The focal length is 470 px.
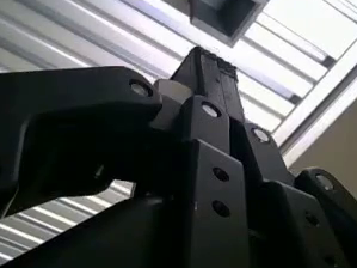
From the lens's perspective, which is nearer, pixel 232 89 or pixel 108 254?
pixel 108 254

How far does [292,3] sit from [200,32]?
69 mm

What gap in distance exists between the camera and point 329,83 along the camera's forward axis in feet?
1.191

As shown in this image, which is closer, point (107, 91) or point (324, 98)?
point (107, 91)

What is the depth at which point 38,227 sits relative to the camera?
0.458 m

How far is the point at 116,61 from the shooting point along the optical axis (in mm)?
353

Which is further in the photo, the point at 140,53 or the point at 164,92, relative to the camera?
the point at 140,53

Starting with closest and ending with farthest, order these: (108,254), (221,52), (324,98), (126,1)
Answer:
(108,254) → (126,1) → (221,52) → (324,98)

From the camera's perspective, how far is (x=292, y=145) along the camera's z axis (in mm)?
398

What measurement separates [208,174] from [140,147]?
0.082 ft

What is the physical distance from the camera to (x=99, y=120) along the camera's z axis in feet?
0.327

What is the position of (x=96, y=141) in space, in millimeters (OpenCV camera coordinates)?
(-18, 2, 103)

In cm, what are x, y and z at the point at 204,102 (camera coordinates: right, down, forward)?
(0.7, -0.8, 12.2)

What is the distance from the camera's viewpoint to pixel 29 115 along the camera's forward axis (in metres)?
0.085

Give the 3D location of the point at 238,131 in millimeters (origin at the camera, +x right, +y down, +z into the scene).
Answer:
(16, -1, 124)

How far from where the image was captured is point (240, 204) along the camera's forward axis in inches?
3.47

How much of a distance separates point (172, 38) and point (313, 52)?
0.349 ft

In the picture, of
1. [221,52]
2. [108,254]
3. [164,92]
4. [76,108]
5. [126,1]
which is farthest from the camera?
[221,52]

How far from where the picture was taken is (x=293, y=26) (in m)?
0.335

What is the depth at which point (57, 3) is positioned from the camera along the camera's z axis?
12.83 inches

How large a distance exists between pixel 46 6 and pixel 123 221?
28.0 cm

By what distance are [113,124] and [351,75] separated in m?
0.303

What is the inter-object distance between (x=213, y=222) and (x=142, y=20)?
27.3cm
